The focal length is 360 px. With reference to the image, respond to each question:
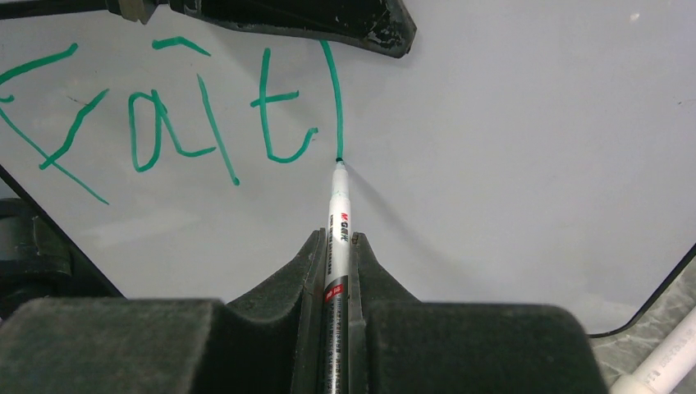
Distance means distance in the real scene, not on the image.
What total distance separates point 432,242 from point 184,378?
208mm

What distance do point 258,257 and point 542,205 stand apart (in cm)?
18.1

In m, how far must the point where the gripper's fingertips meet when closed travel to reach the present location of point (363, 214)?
0.07

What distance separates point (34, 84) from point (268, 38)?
11.2 centimetres

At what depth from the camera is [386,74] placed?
156 mm

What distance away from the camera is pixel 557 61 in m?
0.15

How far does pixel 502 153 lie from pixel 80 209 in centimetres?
24.6

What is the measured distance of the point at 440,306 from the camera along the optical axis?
0.04 meters

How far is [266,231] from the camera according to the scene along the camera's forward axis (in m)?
0.22

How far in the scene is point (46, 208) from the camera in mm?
212

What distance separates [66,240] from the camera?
231 mm

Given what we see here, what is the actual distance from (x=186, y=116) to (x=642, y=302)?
0.35 m

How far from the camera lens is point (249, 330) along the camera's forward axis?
4.4 centimetres

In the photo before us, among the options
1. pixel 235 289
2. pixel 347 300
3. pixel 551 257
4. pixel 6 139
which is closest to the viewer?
pixel 347 300

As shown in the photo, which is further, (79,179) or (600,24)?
(79,179)

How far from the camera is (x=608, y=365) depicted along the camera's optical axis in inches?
12.78

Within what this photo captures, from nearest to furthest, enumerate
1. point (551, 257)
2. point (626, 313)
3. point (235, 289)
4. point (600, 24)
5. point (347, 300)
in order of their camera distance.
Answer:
point (347, 300) < point (600, 24) < point (551, 257) < point (235, 289) < point (626, 313)

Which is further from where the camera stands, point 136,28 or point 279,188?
point 279,188

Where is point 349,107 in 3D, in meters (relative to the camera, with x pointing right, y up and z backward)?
(-0.002, 0.041, -0.166)

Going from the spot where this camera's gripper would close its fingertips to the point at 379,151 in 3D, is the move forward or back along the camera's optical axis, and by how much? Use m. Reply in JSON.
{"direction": "forward", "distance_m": 0.033}

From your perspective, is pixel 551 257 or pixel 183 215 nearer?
pixel 183 215

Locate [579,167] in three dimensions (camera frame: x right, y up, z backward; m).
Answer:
(0.120, 0.015, -0.188)

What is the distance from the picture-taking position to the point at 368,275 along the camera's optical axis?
0.10m

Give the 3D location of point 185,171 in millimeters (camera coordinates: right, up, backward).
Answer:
(-91, 13, -192)

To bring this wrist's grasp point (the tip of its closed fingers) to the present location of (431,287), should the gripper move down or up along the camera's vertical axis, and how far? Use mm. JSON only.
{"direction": "down", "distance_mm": 50}

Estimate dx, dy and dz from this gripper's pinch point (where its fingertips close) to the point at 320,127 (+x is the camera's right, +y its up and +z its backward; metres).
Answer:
(-0.011, 0.052, -0.024)

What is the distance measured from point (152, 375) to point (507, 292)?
11.15 inches
